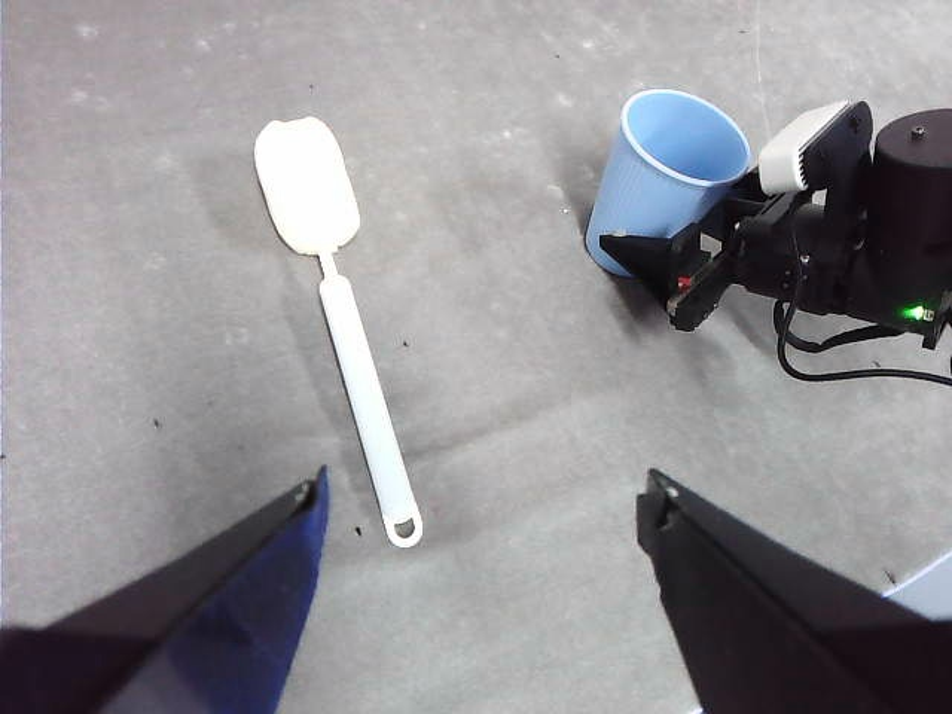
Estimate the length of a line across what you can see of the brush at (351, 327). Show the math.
Actual size ~ 26.9 cm
Opposite edges: (286, 122), (419, 540)
Size in pixels = sqrt((419 - 286)**2 + (540 - 122)**2) = 439 px
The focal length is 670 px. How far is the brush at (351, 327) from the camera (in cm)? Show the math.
Distance = focal length * actual size / size in pixels = 670 * 26.9 / 439 = 41.1 cm
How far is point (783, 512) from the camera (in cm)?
41.7
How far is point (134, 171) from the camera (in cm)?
45.2
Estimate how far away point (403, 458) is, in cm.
38.4
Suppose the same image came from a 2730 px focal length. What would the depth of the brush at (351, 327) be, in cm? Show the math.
Distance = focal length * actual size / size in pixels = 2730 * 26.9 / 439 = 167.3 cm
